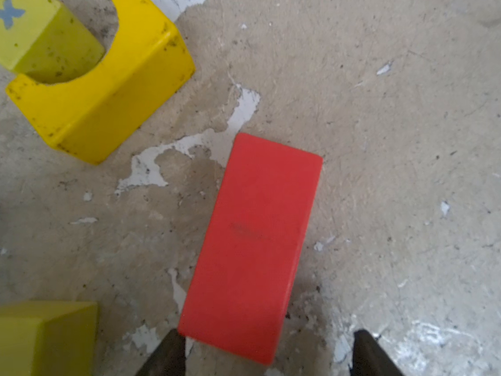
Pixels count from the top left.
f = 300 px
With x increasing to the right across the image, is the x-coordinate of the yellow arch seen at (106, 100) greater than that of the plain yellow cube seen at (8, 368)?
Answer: Yes.
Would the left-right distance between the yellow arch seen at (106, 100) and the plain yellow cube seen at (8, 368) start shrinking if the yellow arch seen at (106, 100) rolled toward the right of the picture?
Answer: No.
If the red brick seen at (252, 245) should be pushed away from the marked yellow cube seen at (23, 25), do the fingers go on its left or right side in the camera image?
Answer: Left.
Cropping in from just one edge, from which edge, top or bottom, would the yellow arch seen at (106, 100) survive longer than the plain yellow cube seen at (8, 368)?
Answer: Bottom.
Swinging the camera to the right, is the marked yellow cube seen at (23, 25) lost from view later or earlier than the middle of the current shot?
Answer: Earlier.
